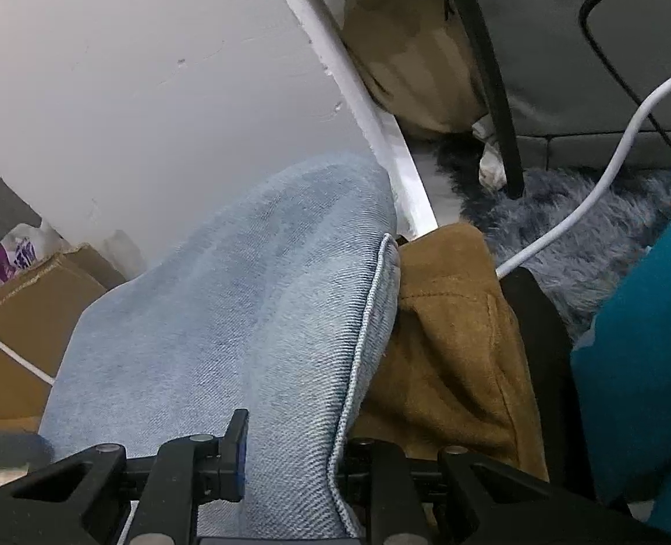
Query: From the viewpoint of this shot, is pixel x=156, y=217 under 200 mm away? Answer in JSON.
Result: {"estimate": false}
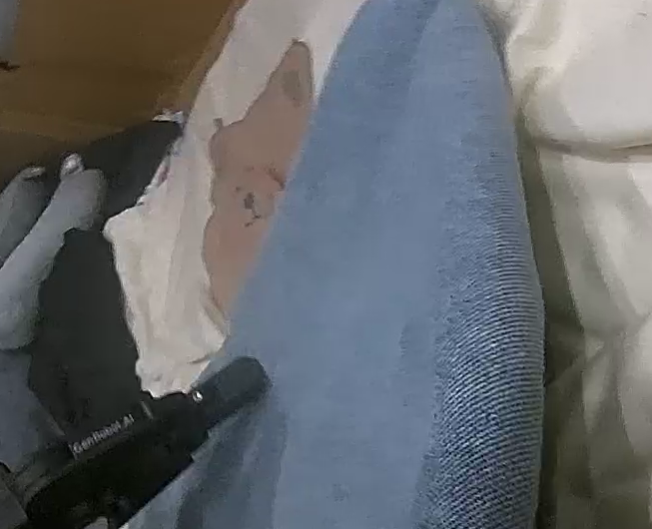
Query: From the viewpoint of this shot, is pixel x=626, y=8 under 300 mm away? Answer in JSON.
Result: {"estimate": true}
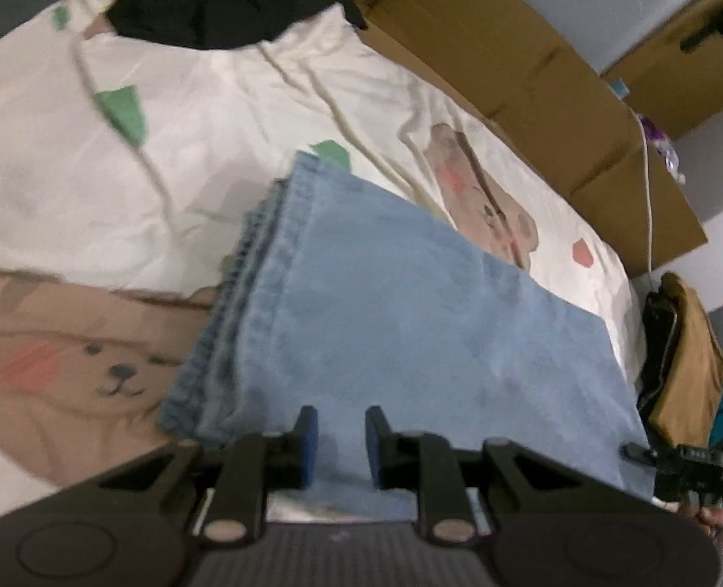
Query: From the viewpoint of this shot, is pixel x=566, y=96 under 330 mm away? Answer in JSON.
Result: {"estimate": false}
